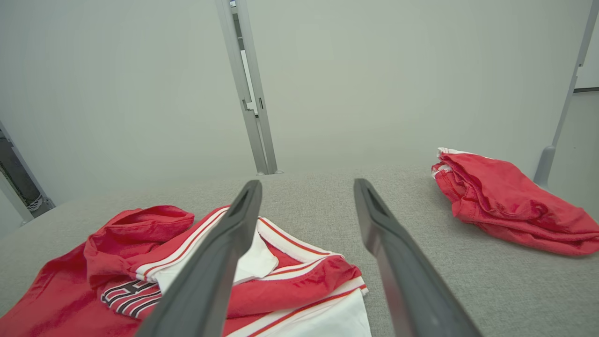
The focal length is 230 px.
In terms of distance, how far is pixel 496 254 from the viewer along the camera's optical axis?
0.821 feet

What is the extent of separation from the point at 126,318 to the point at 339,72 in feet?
2.312

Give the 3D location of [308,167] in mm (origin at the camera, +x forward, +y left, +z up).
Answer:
(827, -33, -2)

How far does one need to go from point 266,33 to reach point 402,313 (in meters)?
0.746

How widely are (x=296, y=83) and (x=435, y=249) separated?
594 mm

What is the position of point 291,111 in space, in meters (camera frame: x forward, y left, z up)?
(0.751, 0.024, 0.180)

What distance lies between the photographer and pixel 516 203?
0.875ft

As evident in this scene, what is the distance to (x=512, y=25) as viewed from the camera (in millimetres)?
605

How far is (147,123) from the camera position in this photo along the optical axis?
797 mm

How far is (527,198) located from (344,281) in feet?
0.802

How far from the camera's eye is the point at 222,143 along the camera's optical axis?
81.3 cm

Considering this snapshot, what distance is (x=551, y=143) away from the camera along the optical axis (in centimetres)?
73.2

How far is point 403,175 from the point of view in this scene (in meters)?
0.435

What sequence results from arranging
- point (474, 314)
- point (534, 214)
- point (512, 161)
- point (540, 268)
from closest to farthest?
point (474, 314), point (540, 268), point (534, 214), point (512, 161)

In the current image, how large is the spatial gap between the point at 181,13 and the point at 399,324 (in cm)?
85.0

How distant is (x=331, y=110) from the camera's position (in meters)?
0.741

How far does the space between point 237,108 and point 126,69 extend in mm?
373

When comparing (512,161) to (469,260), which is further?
(512,161)

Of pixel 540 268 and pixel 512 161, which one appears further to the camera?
pixel 512 161

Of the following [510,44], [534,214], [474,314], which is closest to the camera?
[474,314]

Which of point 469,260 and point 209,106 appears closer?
point 469,260

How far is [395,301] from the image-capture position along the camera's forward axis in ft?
0.216

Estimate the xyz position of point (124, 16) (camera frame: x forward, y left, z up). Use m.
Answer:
(0.663, 0.520, 0.449)
